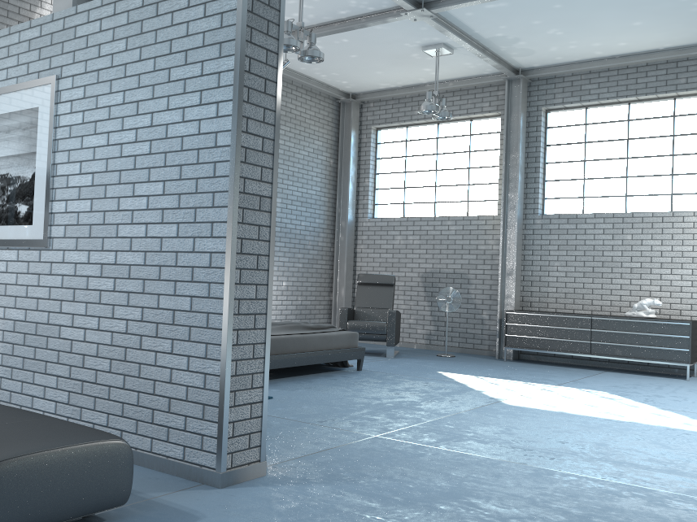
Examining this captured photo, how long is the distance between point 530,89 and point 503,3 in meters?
2.65

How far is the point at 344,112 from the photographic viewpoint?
1172cm

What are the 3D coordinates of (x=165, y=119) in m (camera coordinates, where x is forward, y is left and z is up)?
(3.63, 0.93, 0.72)

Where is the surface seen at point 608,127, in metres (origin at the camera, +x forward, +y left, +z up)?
(9.77, -3.48, 1.79)

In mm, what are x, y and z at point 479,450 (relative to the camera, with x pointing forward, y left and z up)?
(4322, -778, -1131)

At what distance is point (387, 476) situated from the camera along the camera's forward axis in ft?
12.0

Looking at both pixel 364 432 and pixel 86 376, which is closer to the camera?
pixel 86 376

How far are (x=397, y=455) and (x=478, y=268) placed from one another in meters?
6.69

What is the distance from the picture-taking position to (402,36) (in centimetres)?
887

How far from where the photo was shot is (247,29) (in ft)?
11.2

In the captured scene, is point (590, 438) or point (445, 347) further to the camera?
point (445, 347)

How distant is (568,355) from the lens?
383 inches

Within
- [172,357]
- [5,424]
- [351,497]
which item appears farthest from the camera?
[172,357]

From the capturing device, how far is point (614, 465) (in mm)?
4125

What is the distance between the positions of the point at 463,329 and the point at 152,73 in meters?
7.66

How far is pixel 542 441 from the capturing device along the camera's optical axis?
467 cm

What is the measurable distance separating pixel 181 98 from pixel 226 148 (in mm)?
425

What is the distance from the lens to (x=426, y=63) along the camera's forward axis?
9.93m

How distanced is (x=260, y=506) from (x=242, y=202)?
1370 millimetres

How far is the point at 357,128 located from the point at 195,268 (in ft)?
28.0

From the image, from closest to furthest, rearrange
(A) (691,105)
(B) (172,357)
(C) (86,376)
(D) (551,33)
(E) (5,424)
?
(E) (5,424) → (B) (172,357) → (C) (86,376) → (D) (551,33) → (A) (691,105)

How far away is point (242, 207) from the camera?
3393mm

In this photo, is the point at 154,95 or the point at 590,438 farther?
the point at 590,438
